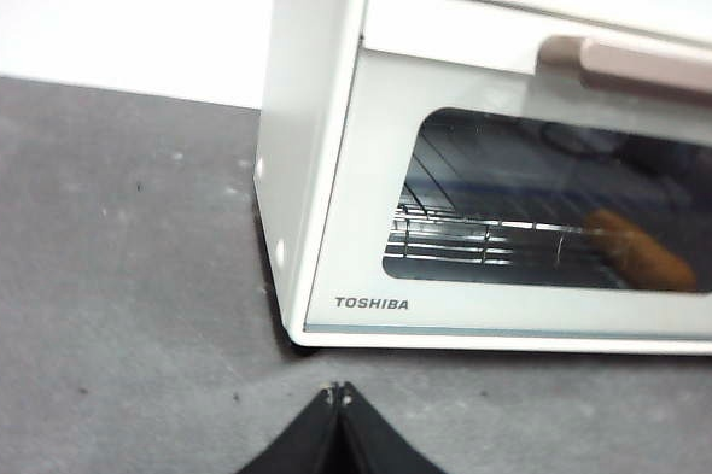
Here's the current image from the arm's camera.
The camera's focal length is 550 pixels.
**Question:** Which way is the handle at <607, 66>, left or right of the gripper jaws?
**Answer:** right

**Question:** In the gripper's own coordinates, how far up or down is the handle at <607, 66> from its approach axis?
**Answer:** 77 millimetres up

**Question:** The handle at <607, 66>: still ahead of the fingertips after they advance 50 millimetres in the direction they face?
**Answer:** yep

